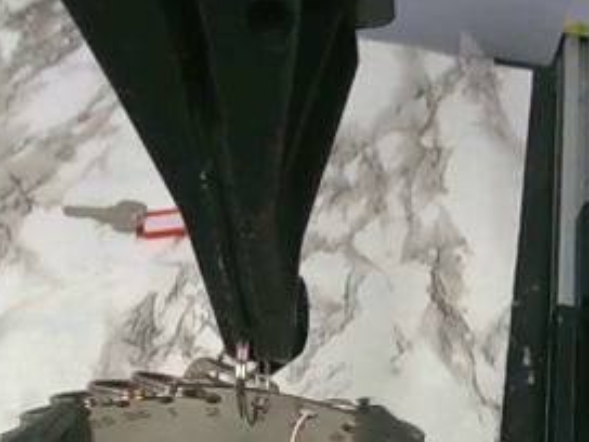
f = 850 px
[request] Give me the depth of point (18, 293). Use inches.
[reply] 19.2
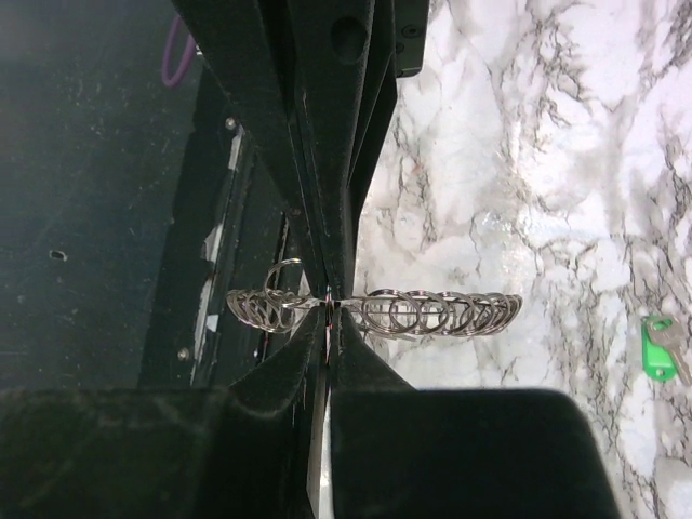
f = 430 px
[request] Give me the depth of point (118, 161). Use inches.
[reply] 18.5
